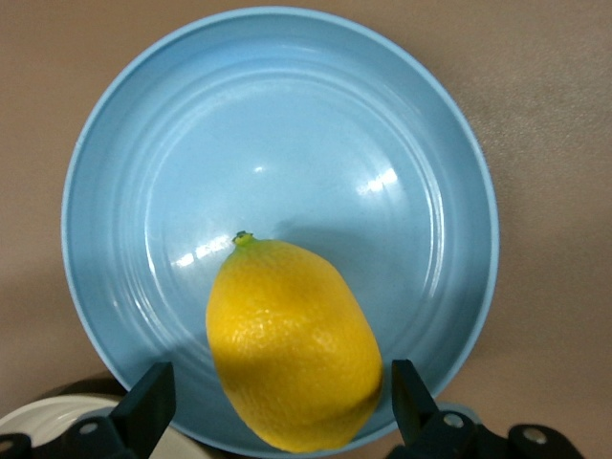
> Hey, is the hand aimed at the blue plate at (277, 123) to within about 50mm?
Nope.
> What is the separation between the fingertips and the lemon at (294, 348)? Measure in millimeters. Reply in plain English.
The lemon at (294, 348) is located 47mm from the end effector's fingertips.
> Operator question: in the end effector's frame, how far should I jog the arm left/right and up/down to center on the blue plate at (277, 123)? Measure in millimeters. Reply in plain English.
Aligning the claw with the blue plate at (277, 123) in the tool frame takes 3mm to the left and 108mm up.
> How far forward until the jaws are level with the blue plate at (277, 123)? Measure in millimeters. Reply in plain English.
Measured along the approach axis, the fingertips are short of the blue plate at (277, 123) by 24mm.
